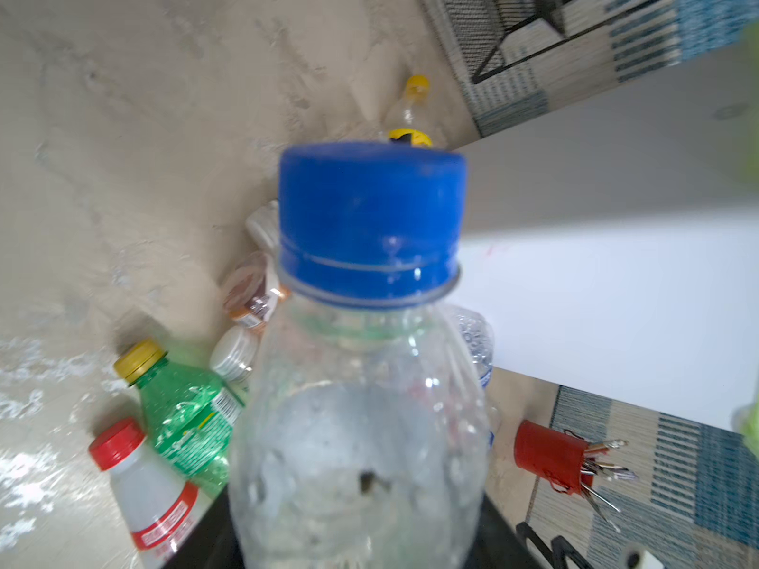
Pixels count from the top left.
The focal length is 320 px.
Operator: If the red-capped bottle at (148, 497) were pushed sideways toward the image's nearest edge, would it go left or right?
Robot: Left.
Operator: If I slice the image with a vertical cut through the gripper, which piece, right or left, would contain the green bottle at (188, 418)?
Robot: Left.
Operator: To drag the green bottle at (188, 418) toward the centre of the photo, which way should it be pulled, right or left?
Robot: Right.
Operator: Starting from the centre of the picture, which direction leads away from the white bin at (626, 247), right or left?
Robot: Left.
